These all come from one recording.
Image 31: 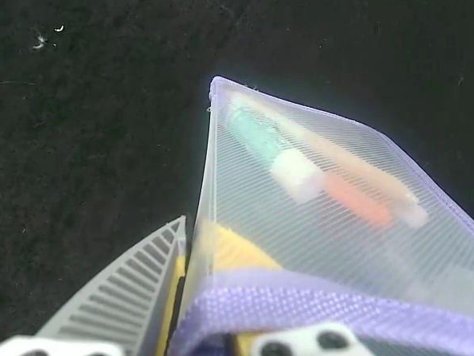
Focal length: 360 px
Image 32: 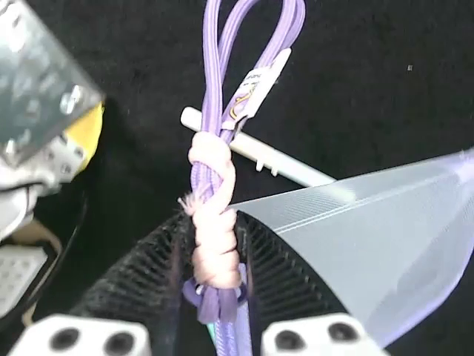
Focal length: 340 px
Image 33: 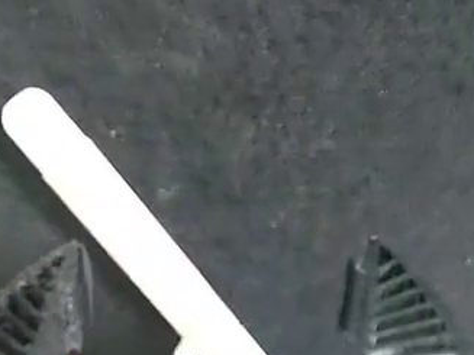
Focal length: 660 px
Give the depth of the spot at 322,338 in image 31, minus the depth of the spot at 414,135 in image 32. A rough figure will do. -19cm.
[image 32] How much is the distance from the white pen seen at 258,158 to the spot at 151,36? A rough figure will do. Approx. 12cm.
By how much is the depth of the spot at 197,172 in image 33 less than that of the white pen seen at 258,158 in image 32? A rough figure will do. 10cm.
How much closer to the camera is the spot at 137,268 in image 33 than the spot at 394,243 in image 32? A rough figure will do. 10cm.
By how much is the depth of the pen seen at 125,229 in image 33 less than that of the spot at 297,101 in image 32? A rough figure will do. 11cm.
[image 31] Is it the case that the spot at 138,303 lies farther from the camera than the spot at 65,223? No.
